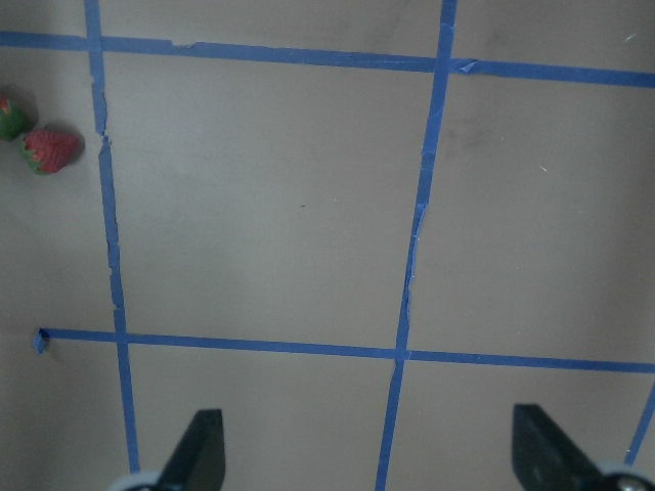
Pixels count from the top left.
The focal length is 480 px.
the strawberry near x=48, y=150 lateral side relative to the gripper ... left
the strawberry near x=48, y=150 ahead of fingertips along the approach axis (centimetres) ... 18.6
gripper-frame vertical shift to the strawberry near x=48, y=150 (centimetres) ... up by 10.7
